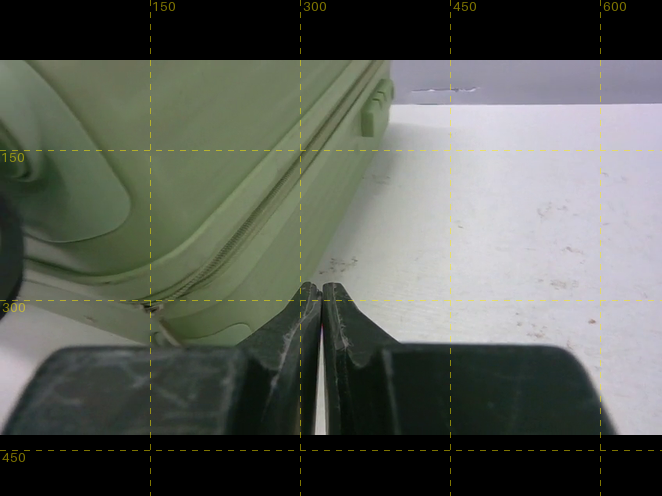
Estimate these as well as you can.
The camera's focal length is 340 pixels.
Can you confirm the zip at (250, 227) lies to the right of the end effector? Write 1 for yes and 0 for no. 0
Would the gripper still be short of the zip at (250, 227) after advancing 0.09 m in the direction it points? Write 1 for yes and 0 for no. 0
